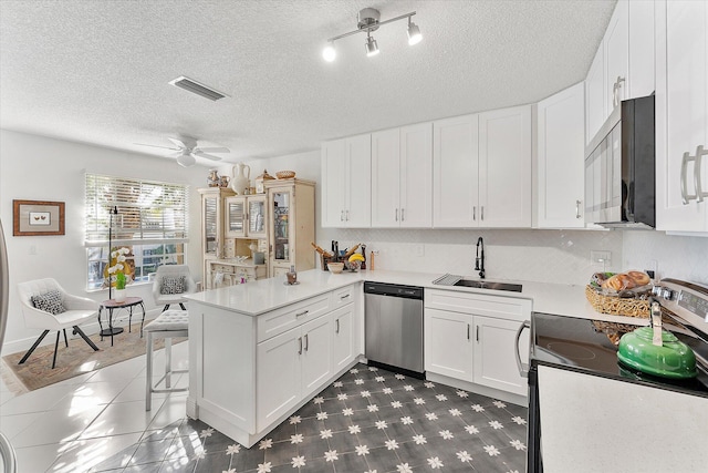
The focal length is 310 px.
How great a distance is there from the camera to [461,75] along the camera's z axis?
2211 millimetres

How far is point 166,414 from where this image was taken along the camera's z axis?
2.37 meters

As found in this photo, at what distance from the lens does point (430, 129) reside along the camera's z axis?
10.0ft

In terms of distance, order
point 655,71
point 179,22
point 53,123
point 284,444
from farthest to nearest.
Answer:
point 53,123 > point 284,444 > point 179,22 > point 655,71

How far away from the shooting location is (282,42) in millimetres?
1833

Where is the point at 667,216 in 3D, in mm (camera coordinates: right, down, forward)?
(1046, -66, 1042)

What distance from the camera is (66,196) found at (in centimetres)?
389

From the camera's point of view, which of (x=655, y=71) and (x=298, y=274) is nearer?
(x=655, y=71)

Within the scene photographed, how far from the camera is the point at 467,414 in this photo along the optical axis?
2365 mm

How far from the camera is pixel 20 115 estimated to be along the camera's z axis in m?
2.96

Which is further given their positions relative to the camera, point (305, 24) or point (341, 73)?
point (341, 73)

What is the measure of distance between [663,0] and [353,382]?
297cm

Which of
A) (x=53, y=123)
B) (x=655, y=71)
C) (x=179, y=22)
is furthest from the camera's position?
(x=53, y=123)

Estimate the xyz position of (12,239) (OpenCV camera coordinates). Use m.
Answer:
(-3.81, 0.04, 3.49)

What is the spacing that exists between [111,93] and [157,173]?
2.54m

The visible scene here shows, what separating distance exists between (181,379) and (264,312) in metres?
1.59

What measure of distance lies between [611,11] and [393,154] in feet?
6.35

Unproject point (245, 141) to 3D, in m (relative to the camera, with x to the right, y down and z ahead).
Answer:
(-1.34, -1.17, 3.83)

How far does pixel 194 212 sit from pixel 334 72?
160 inches

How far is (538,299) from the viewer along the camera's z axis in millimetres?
2213

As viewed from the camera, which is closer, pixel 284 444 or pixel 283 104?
pixel 284 444

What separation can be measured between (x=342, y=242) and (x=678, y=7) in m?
3.40

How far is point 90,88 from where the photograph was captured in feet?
7.82
